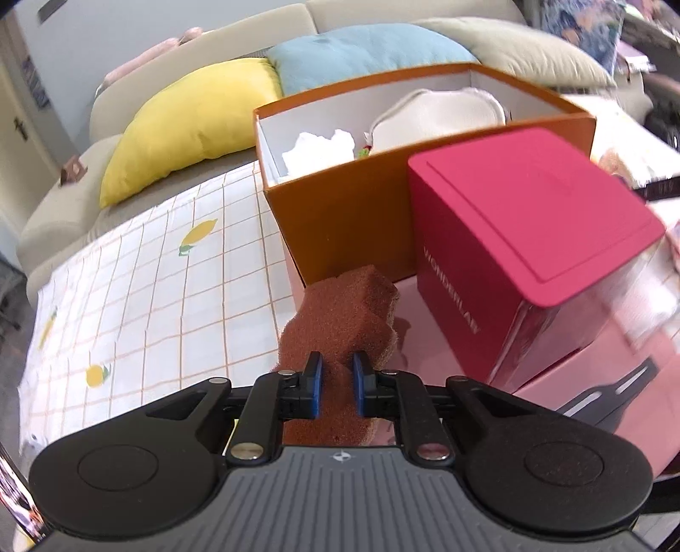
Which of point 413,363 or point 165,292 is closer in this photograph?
point 413,363

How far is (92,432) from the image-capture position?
0.053m

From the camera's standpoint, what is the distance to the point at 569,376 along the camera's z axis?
175 millimetres

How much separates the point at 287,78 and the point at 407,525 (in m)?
0.621

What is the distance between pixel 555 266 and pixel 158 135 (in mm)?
614

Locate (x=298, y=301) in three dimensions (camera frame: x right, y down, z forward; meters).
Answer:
(-0.037, 0.014, 0.269)

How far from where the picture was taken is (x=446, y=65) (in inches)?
12.56

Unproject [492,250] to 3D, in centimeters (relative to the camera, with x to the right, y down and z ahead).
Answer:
(6.0, -1.3, 11.5)

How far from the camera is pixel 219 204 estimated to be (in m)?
0.404

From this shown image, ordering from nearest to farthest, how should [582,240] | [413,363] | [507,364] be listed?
1. [582,240]
2. [507,364]
3. [413,363]

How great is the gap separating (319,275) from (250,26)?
1154 millimetres

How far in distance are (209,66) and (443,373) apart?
33.79 inches

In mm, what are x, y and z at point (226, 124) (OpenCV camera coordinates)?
(-194, -269, 460)

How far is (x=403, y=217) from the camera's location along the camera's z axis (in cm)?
20.8

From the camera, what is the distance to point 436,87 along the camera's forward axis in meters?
0.340

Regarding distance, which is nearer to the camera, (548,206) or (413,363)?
(548,206)

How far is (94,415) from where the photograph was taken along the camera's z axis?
0.758 ft

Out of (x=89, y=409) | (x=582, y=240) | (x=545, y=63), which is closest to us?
(x=582, y=240)

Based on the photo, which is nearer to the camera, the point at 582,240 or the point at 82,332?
the point at 582,240

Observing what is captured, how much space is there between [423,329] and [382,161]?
0.125 meters

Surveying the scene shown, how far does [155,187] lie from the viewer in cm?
51.7

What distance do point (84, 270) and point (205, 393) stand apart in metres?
0.504

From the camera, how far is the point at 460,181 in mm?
145
